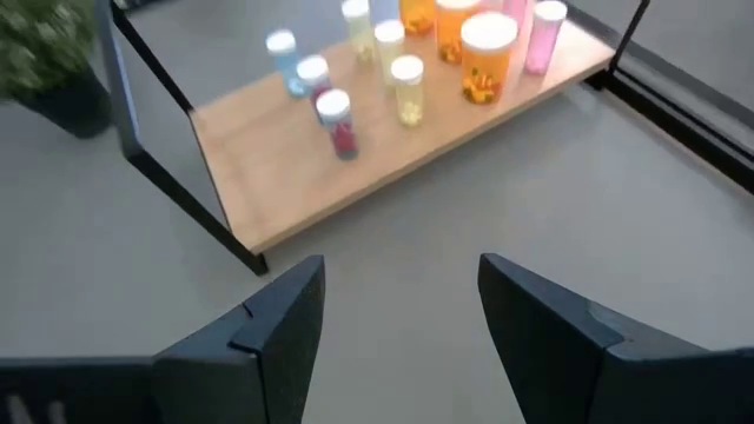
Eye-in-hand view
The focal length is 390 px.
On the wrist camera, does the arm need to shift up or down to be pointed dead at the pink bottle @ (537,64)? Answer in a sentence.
Head up to aim at the pink bottle @ (537,64).
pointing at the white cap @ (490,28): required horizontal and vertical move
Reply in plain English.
98 mm right and 90 mm up to line up with the white cap @ (490,28).
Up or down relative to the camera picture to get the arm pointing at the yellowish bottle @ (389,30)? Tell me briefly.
Needs to go up.
